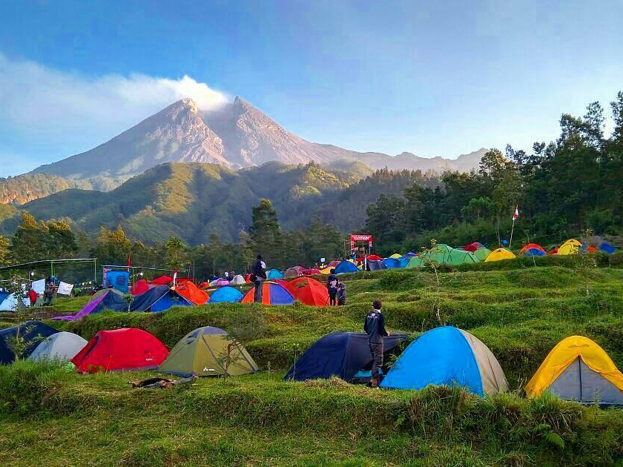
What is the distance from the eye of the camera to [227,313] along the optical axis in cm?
1302

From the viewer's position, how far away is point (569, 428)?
16.6 ft

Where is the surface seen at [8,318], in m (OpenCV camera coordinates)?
(-14.91, 4.18, 23.43)

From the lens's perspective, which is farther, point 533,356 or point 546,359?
point 533,356

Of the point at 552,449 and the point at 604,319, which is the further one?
the point at 604,319

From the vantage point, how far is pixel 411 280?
1848cm

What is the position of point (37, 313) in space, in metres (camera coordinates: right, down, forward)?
(-12.58, 3.70, 21.89)

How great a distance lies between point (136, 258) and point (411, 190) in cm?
3443

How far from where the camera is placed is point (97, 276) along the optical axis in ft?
186

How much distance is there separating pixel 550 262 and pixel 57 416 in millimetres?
19359

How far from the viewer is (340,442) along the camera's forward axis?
5427 mm

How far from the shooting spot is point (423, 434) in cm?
535

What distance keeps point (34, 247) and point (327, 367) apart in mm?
54502

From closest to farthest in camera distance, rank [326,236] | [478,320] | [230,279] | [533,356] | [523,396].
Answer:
[523,396]
[533,356]
[478,320]
[230,279]
[326,236]

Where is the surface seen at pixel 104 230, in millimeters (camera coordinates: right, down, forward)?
(-28699, -452, 66349)

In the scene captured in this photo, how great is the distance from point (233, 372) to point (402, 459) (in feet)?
18.0

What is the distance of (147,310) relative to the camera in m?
17.5

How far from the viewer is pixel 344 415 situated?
5779mm

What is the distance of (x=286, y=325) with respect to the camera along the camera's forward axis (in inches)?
503

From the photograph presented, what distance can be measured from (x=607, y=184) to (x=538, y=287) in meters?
25.7

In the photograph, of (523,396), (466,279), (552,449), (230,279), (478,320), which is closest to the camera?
(552,449)

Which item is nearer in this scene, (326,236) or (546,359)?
(546,359)

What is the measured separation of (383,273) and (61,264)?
40.1 m
